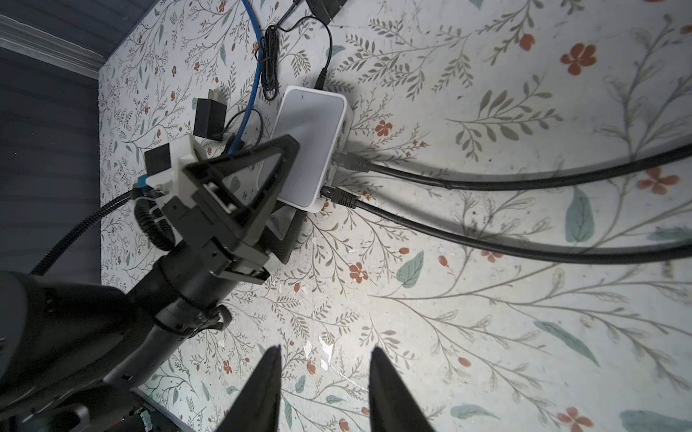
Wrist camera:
quick check: point (28, 55) or the white switch at (308, 150) closer to cam?
A. the white switch at (308, 150)
B. point (28, 55)
A
What is the depth value of point (467, 255)?
A. 201 millimeters
B. 380 millimeters
C. 1357 millimeters
D. 718 millimeters
A
Find which of point (478, 216) and point (334, 87) lies farther from the camera.
A. point (478, 216)
B. point (334, 87)
B
Report the depth value at point (428, 157).
A. 405 millimeters
B. 215 millimeters
B
What depth would a depth sensor at the camera report for point (288, 139)?
A. 210 millimeters
B. 97 millimeters
A
